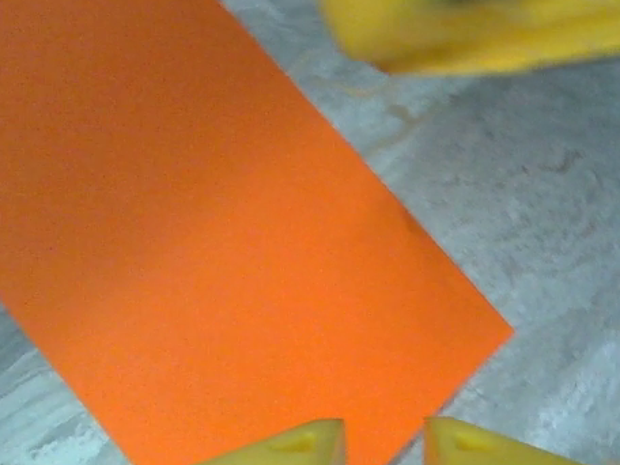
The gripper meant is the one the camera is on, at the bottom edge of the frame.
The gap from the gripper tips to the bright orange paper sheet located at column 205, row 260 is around 8 centimeters.
